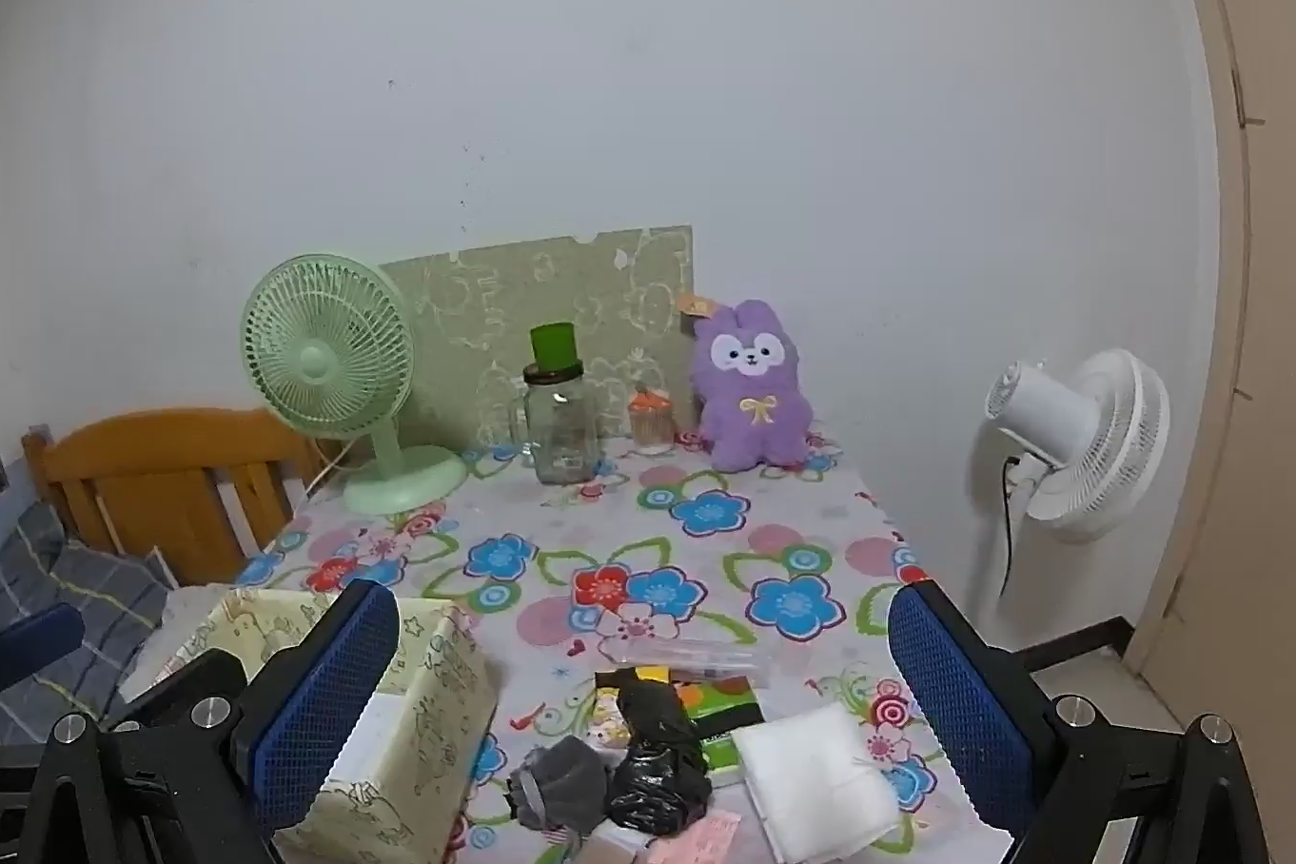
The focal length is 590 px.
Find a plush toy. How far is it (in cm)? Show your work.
Pixel: (756, 415)
Edge pixels: (697, 393), (797, 379)
Apparent span = sqrt((797 - 697)^2 + (393 - 379)^2) = 101 px
Physical span ≈ 12.4 cm
Depth = focal length * physical span / apparent span = 590 * 12.4 / 101 = 72.4 cm
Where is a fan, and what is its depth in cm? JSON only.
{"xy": [328, 355], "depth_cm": 55.0}
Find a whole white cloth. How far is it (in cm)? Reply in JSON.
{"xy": [820, 797], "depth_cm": 24.6}
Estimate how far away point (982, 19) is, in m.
0.613
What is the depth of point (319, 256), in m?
0.531
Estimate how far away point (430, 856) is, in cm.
23.4
